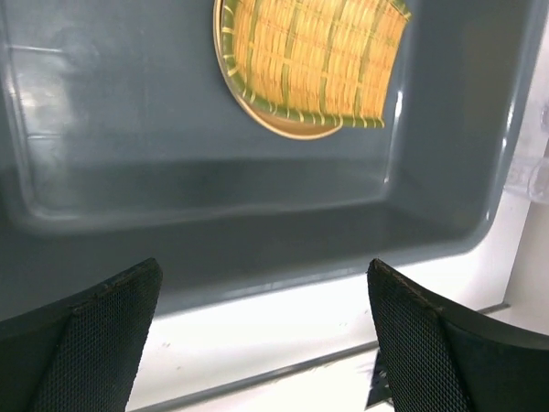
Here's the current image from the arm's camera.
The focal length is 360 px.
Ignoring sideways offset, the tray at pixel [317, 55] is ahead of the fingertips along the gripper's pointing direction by 291 mm.
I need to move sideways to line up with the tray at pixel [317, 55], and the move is 47 mm to the right.
